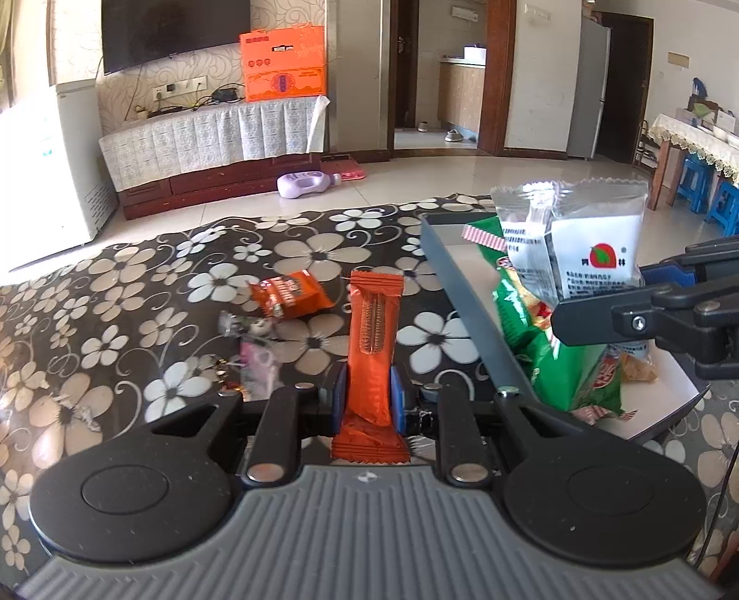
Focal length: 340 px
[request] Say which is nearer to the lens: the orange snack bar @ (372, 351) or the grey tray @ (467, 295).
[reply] the orange snack bar
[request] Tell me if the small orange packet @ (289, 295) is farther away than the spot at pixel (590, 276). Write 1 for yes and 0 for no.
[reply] 1
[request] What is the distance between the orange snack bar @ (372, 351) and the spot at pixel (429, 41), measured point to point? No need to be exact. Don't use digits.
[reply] three hundred seventy-three centimetres
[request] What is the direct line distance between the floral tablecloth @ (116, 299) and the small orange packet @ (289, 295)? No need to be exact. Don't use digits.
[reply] twenty-two centimetres
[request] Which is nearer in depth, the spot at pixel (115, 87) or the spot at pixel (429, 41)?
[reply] the spot at pixel (115, 87)
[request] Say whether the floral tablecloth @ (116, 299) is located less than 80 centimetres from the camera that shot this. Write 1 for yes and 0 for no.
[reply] 1
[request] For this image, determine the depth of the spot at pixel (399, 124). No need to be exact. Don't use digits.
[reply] three hundred twenty-eight centimetres
